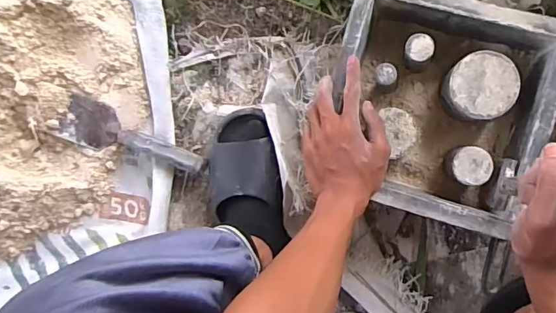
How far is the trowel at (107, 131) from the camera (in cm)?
69.4
